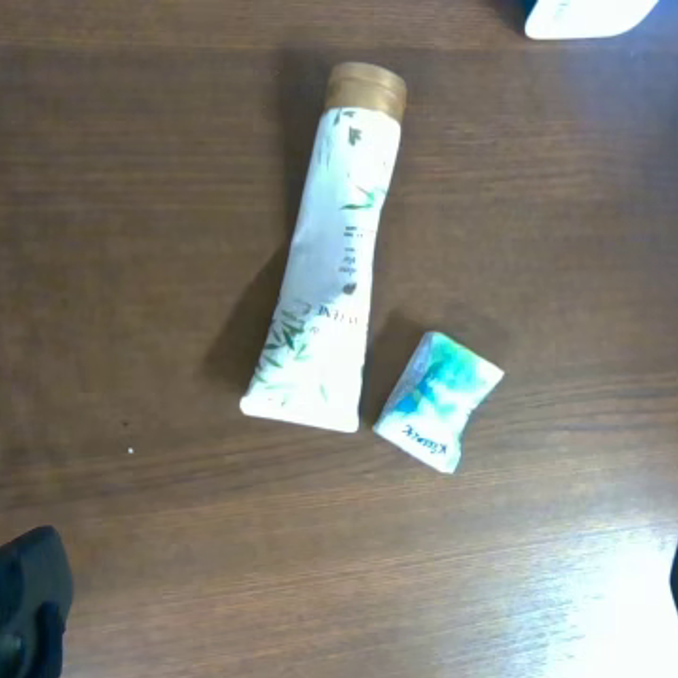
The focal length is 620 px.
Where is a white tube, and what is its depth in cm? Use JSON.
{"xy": [305, 389], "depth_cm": 35.4}
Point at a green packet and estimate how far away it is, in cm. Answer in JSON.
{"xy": [446, 380], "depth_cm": 36.5}
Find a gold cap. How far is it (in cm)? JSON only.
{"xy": [363, 85], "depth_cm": 34.9}
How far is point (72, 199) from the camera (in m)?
0.360
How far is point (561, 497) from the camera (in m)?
0.417
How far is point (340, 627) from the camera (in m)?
0.381
